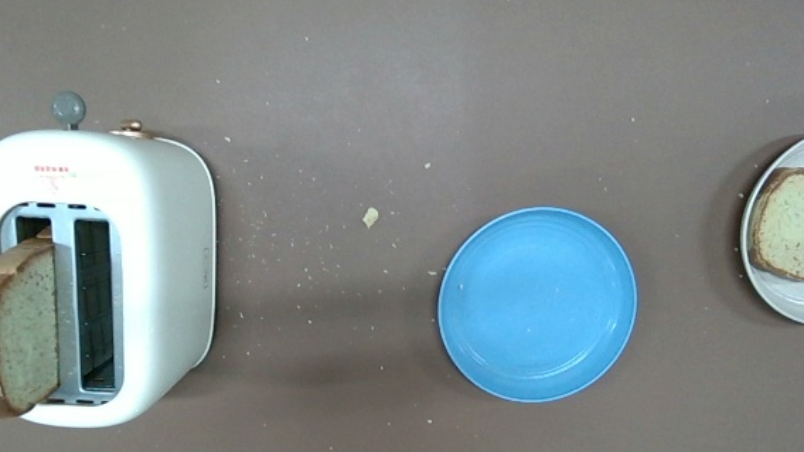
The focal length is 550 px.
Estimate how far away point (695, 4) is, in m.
0.516
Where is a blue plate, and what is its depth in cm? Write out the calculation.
Location: (538, 292)
Endpoints: (466, 376), (608, 233)
Size in pixels = √((608 − 466)² + (376 − 233)²) = 202 px
Physical size ≈ 19.9 cm
Distance from the camera = focal length × physical size / size in pixels = 550 × 19.9 / 202 = 54.2 cm
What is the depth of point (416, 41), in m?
0.520
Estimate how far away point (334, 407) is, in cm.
58.5
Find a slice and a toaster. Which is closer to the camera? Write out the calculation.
Slice: pixel (7, 305), depth ≈ 33.9 cm
Toaster: pixel (123, 199), depth ≈ 38.3 cm
Depths: 33.9 < 38.3
Closer to the camera: slice
